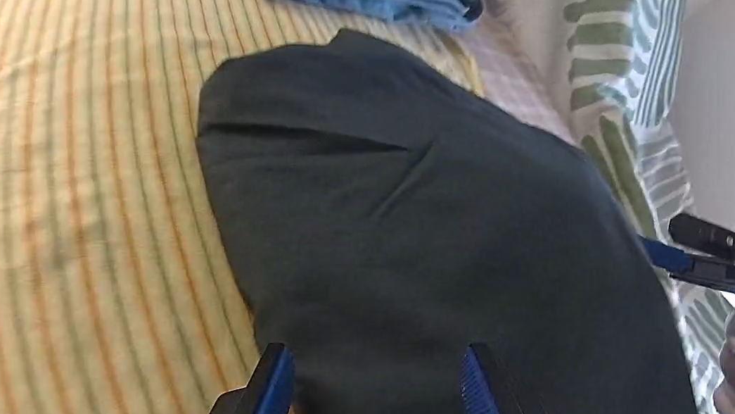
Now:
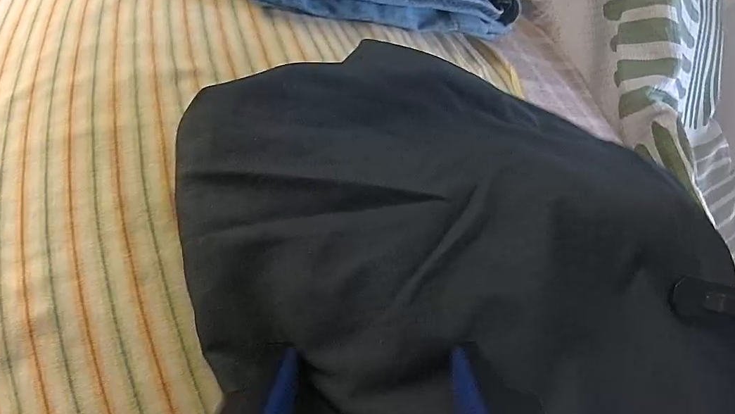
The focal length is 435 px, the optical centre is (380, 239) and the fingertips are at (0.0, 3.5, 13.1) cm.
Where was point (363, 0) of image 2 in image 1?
out of view
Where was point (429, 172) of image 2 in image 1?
[397, 134]
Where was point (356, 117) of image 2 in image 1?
[341, 87]
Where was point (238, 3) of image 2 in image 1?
out of view
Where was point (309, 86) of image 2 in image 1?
[307, 62]
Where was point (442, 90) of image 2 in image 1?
[410, 73]
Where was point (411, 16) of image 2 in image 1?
[388, 9]
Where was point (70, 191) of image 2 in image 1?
[112, 129]
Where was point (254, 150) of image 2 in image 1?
[264, 107]
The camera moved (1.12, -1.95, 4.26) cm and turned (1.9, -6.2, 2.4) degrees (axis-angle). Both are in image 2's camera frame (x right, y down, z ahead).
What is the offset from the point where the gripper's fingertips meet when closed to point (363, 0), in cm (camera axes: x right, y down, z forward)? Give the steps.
Match in image 1: out of view, so can't triangulate
Depth ≈ 23.4 cm
Right of the camera ≈ -1.0 cm
Down from the camera ≈ -14.4 cm
Offset = (right, down, depth) - fingertips = (-1.0, -14.4, 23.4) - (0.0, 3.5, 13.1) = (-1.0, -17.9, 10.3) cm
Is that point where the fingertips would close? no
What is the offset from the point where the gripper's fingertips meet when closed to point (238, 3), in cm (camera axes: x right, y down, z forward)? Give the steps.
Match in image 1: out of view, so can't triangulate
Depth ≈ 20.7 cm
Right of the camera ≈ -7.9 cm
Down from the camera ≈ -13.1 cm
Offset = (right, down, depth) - fingertips = (-7.9, -13.1, 20.7) - (0.0, 3.5, 13.1) = (-7.9, -16.6, 7.6) cm
Is that point where the fingertips would close? no
